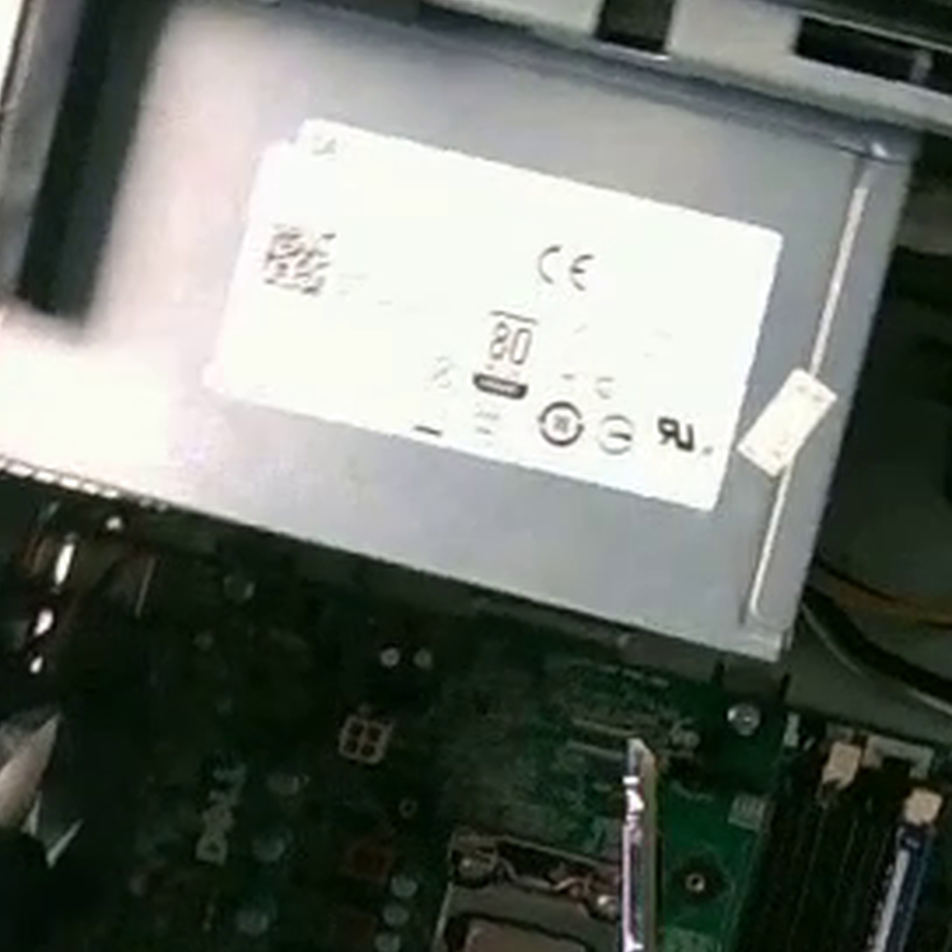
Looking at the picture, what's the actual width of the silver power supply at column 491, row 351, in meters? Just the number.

0.08

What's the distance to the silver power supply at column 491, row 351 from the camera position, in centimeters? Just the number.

21

